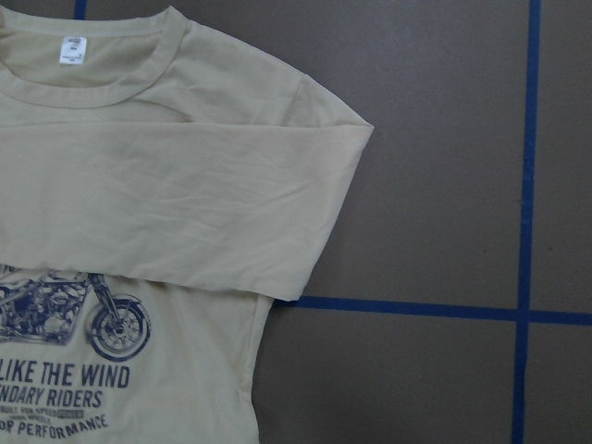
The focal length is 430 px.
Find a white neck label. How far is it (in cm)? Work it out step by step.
Position in the image: (72, 53)
Edge pixels: (71, 64), (75, 36)
Apparent size = sqrt((75 - 71)**2 + (64 - 36)**2) = 28 px
Real size ~ 2.5 cm
Depth = focal length * real size / apparent size = 430 * 2.5 / 28 = 38.4 cm
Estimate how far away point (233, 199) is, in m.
0.358
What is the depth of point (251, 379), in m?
0.348
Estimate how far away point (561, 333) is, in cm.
35.3
